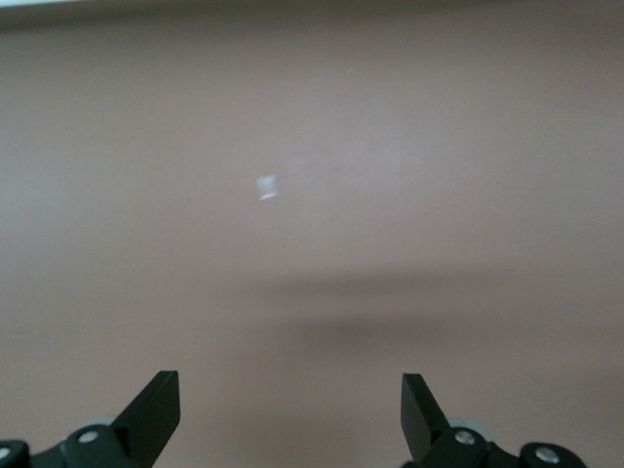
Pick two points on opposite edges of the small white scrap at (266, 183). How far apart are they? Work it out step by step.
True span: about 3.3 cm
Opposite edges: (265, 175), (269, 198)
Apparent span = sqrt((269 - 265)^2 + (198 - 175)^2) = 23 px
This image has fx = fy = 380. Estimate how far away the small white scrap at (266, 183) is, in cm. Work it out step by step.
Distance from the camera = focal length * true span / apparent span = 380 * 3.3 / 23 = 54.5 cm
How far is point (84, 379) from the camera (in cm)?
59.3
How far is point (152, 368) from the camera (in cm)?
57.9
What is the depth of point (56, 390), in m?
0.599
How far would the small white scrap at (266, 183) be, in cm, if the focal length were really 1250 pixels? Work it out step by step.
Distance from the camera = focal length * true span / apparent span = 1250 * 3.3 / 23 = 179.3 cm
